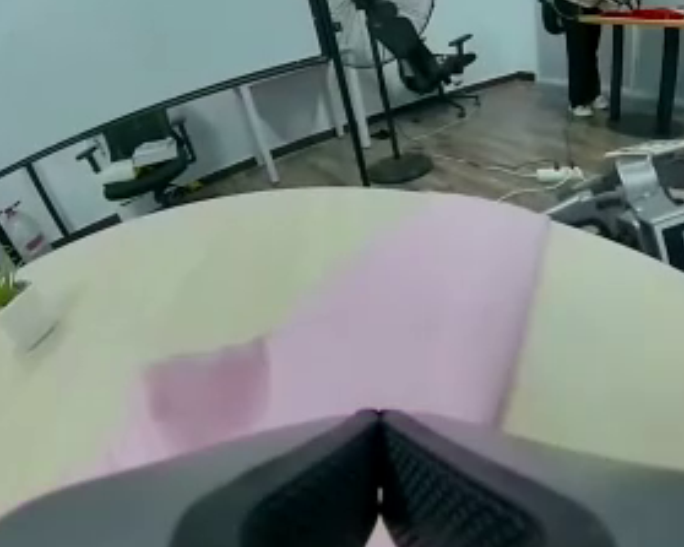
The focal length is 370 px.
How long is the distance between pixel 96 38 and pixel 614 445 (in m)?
1.09

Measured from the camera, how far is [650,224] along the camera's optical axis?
196 millimetres

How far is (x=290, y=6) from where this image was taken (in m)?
0.68

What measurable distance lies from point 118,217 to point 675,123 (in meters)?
4.14

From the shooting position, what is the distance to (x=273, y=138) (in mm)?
2850

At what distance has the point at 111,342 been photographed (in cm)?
26.4

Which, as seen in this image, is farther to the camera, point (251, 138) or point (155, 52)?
point (251, 138)

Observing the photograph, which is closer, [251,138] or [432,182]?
[432,182]

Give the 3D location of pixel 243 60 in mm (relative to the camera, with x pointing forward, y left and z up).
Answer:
(749, 231, 482)

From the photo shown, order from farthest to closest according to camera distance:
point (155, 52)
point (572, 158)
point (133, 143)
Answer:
1. point (133, 143)
2. point (572, 158)
3. point (155, 52)

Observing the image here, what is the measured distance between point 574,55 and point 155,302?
2964mm

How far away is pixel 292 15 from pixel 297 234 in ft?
2.11

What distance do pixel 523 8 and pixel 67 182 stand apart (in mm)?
4343

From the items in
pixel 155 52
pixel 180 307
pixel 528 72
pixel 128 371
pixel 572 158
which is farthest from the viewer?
pixel 528 72

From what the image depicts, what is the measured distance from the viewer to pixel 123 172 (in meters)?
1.88

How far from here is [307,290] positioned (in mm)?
260

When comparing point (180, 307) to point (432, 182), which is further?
point (432, 182)

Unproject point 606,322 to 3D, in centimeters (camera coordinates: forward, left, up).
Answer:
(17.0, -14.0, -2.9)

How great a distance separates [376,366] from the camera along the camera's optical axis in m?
0.19

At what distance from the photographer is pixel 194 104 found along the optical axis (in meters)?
2.45

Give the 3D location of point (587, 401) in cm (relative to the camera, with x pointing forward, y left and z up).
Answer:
(14.2, -10.8, -6.0)

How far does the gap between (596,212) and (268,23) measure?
766mm

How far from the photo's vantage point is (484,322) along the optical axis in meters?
0.20
